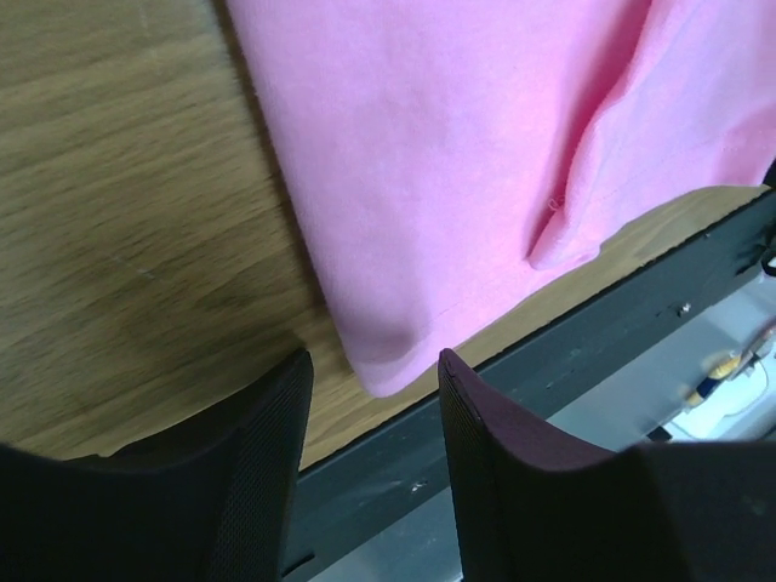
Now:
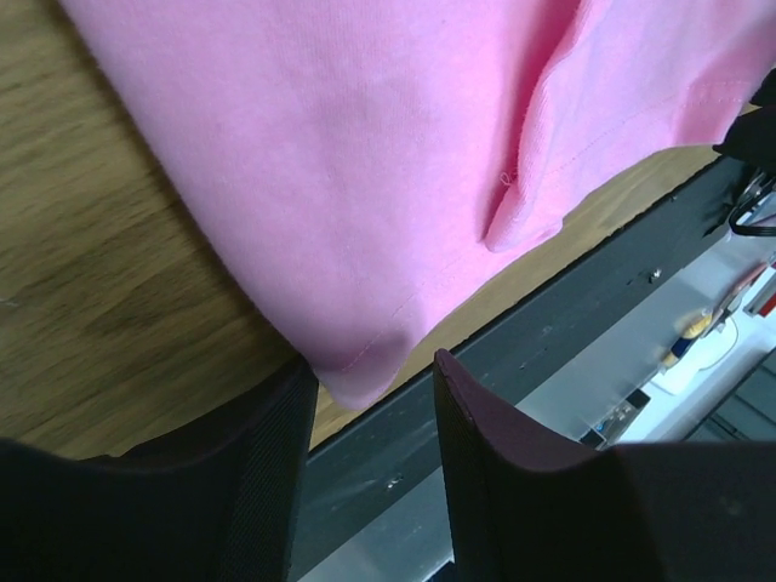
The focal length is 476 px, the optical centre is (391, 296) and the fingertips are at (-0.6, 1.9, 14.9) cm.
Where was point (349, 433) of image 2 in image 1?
[384, 431]
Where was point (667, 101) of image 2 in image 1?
[704, 144]
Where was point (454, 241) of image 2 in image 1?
[502, 257]
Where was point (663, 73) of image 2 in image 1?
[702, 119]
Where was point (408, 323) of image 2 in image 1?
[448, 326]
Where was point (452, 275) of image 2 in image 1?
[497, 288]
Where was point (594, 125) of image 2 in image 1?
[636, 162]
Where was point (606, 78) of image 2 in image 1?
[649, 120]
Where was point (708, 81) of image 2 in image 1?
[745, 129]
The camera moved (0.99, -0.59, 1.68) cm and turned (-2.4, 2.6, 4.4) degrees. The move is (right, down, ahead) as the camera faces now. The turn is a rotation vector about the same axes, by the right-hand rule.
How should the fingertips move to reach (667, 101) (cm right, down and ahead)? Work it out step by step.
Same point in image 1: (704, 144)
Lens distortion: small
With the camera's turn undone = (704, 144) rotated by (2.4, -2.6, -4.4) degrees = (665, 104)
Parallax in y = 104 - 101 = 3 px, too small to triangulate
Estimated depth: about 17.3 cm
Right of the camera: about 10.2 cm
Down from the camera: about -7.2 cm
From the fingertips = (right, down, depth) - fingertips = (10.2, -7.2, 17.3) - (-0.6, 1.9, 14.9) = (10.8, -9.1, 2.4) cm
Would the fingertips close on that exact spot? no
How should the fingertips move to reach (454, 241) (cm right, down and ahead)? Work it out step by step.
Same point in image 1: (502, 257)
Lens distortion: small
With the camera's turn undone = (502, 257) rotated by (2.4, -2.6, -4.4) degrees = (476, 230)
Parallax in x = 476 - 454 = 22 px
Pixels from centre = 476 - 391 = 85 px
Depth = (focal length * move right - pixels from centre * move ahead) / parallax = (476 * 0.99 - 85 * 1.68) / 22 = (471.24 - 142.8) / 22 = 328.44 / 22 = 14.9 cm
Right of the camera = (x - centre x) * depth / focal length = (454 - 391) * 14.9 / 476 = 2.0 cm
Down from the camera = (y - centre y) * depth / focal length = (241 - 296) * 14.9 / 476 = -1.7 cm
From the fingertips = (right, down, depth) - fingertips = (2.0, -1.7, 14.9) - (-0.6, 1.9, 14.9) = (2.6, -3.6, 0.0) cm
Would the fingertips close on that exact spot? no
